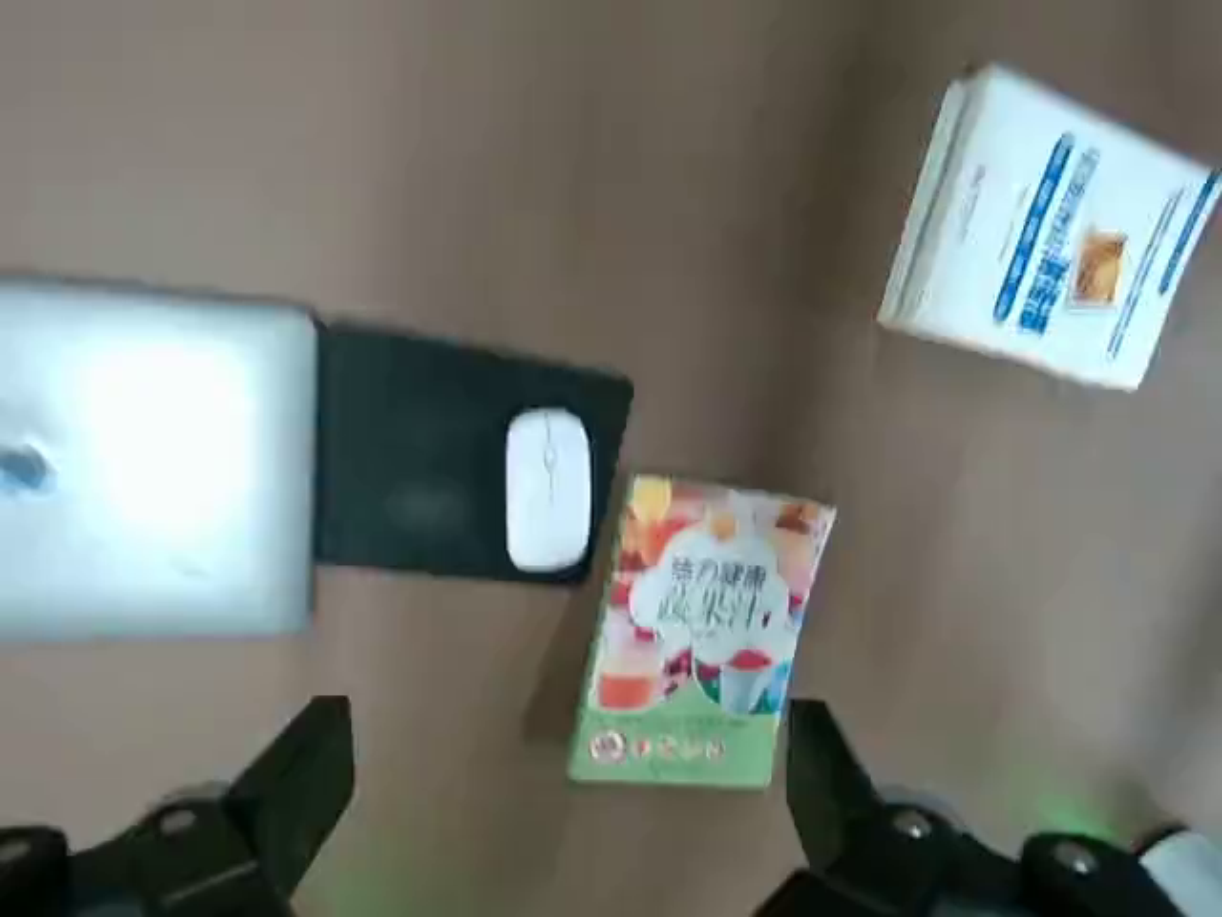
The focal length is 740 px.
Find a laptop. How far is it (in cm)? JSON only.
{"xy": [153, 459], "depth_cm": 42.4}
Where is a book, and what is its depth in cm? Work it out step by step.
Pixel: (703, 631)
Edge pixels: (669, 785), (733, 488)
Size in the image = √((733 − 669)² + (785 − 488)²) = 304 px
Real size ≈ 24.5 cm
Depth = focal length × real size ÷ size in the image = 740 × 24.5 ÷ 304 = 59.6 cm
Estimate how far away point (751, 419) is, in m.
0.553
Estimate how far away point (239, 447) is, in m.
0.436
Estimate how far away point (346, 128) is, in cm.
41.3
